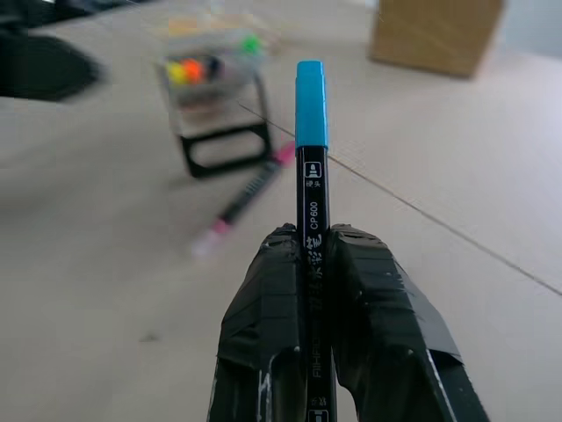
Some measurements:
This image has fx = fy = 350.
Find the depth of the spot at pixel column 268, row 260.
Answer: 76 mm
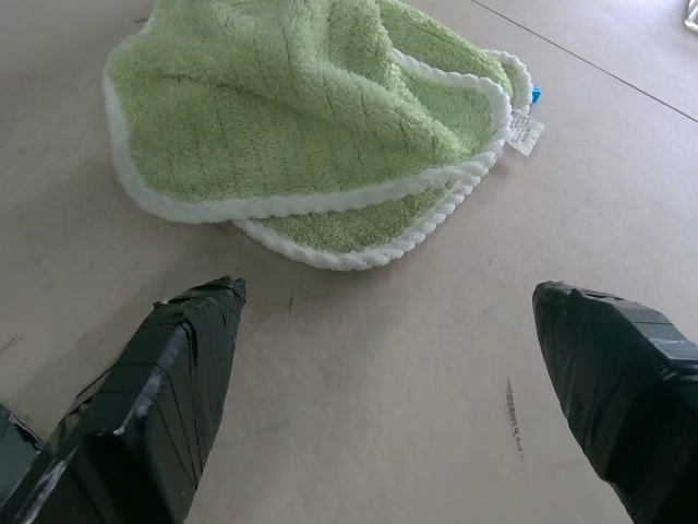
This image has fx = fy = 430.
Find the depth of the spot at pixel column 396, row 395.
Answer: 145 mm
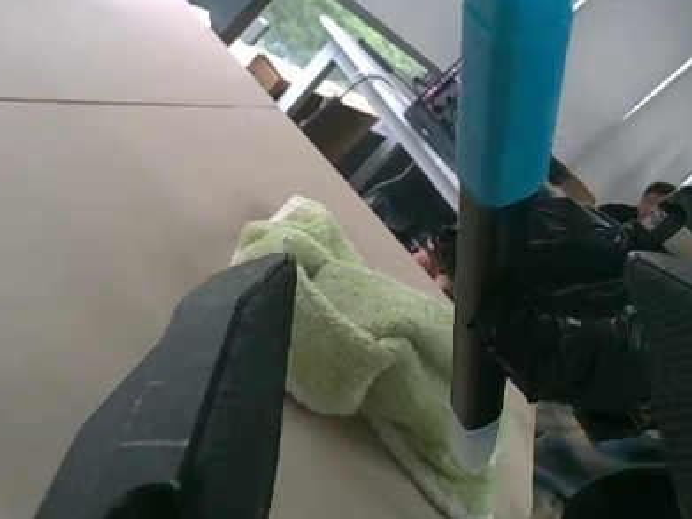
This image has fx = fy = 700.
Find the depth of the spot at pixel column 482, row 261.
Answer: 169 mm
